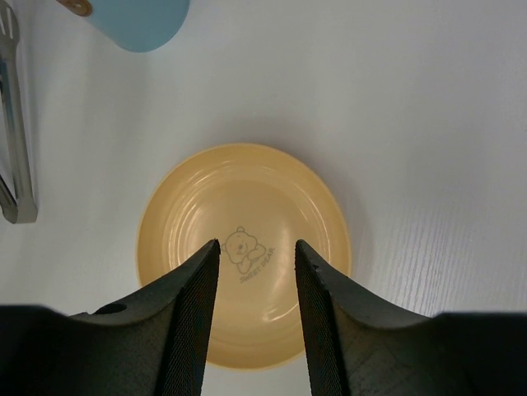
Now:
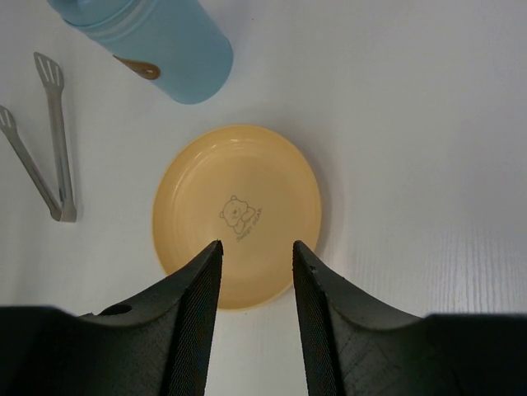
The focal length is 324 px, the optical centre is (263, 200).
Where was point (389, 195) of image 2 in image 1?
[427, 256]
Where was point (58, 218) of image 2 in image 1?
[14, 219]
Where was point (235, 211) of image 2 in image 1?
[240, 246]
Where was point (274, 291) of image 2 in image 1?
[283, 353]
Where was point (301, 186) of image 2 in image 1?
[327, 232]
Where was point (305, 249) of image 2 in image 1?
on the gripper
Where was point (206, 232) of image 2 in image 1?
hidden
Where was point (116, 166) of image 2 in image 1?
[90, 162]
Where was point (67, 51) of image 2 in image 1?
out of view
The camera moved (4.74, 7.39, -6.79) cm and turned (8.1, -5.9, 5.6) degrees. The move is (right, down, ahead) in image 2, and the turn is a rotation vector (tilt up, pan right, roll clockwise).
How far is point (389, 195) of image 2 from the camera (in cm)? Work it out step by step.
Same point in image 1: (427, 256)
Lens distortion: small
Without the rotation = (427, 256) rotated by (-8.1, 5.9, -5.6) degrees = (485, 290)
Shift in x = 485 - 389 = 96 px
Pixels from centre = 485 - 263 = 222 px
Depth = (focal length × move right - pixels from centre × move ahead) / shift = (324 × 4.74 - 222 × (-6.79)) / 96 = (1535.76 - (-1507.38)) / 96 = 3043.14 / 96 = 31.7 cm
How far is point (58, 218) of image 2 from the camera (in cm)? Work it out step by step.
Same point in image 1: (14, 219)
Lens distortion: small
Without the rotation = (14, 219) rotated by (-8.1, 5.9, -5.6) degrees = (63, 284)
Shift in y = 284 - 218 = 66 px
Pixels from centre = 284 - 200 = 84 px
Depth = (focal length × move down - pixels from centre × move ahead) / shift = (324 × 7.39 - 84 × (-6.79)) / 66 = (2394.36 - (-570.36)) / 66 = 2964.72 / 66 = 44.9 cm
